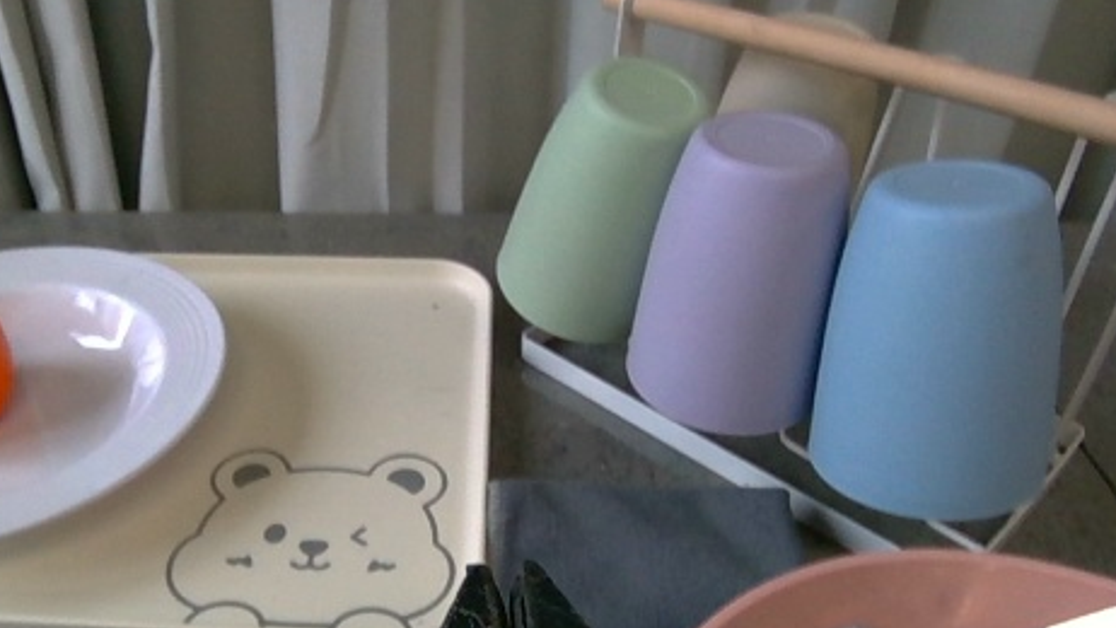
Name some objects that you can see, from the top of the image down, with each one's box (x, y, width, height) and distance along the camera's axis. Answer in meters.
green cup: [498, 56, 210, 287]; 0.399 m
purple cup: [626, 111, 224, 324]; 0.324 m
blue cup: [809, 159, 254, 363]; 0.305 m

